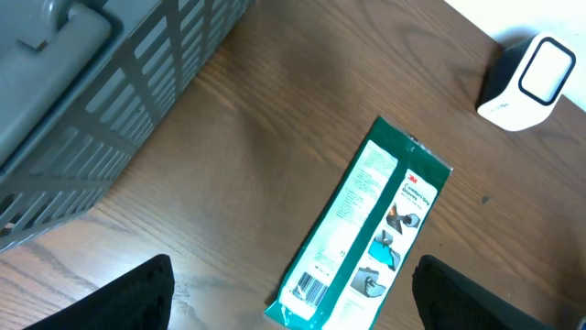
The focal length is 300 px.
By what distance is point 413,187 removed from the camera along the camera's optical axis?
41.9 centimetres

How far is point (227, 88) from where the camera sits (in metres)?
0.376

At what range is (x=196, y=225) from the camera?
0.348 meters

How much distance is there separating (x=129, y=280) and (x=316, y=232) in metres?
0.313

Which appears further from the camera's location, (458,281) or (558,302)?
(558,302)

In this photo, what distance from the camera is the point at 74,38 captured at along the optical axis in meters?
0.082

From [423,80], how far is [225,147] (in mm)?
320

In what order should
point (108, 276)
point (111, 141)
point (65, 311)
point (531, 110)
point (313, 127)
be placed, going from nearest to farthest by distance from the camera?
point (65, 311) → point (111, 141) → point (108, 276) → point (313, 127) → point (531, 110)

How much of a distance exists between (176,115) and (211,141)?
0.168ft

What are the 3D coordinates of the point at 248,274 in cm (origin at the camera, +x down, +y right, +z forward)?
(13.1, -5.6, 35.8)

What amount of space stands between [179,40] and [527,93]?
0.481 meters

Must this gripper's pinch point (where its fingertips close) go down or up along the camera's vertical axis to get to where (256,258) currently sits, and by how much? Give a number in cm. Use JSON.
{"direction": "down", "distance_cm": 8.0}

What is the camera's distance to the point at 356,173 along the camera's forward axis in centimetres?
40.0

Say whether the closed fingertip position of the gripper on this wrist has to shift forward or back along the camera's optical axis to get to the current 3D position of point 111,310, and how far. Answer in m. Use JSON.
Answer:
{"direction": "back", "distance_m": 0.031}

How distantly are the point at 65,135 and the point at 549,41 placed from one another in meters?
0.576

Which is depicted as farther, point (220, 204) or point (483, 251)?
point (483, 251)

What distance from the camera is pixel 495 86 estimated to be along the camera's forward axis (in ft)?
1.515

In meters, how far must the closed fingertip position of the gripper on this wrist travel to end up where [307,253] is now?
0.282

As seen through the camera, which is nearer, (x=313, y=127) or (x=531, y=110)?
(x=313, y=127)

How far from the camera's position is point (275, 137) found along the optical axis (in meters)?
0.385

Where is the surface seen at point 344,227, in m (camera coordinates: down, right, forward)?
(0.079, 0.063, 0.381)

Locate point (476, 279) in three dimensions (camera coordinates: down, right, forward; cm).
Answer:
(17.2, 27.5, 44.7)

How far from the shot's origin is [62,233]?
0.310 meters

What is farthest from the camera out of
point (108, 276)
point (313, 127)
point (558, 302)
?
point (558, 302)

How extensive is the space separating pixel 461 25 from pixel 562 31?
14.0cm

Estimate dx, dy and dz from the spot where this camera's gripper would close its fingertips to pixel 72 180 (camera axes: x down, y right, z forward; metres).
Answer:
(-0.025, -0.135, 0.085)

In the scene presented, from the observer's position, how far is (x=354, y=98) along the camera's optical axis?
0.424 metres
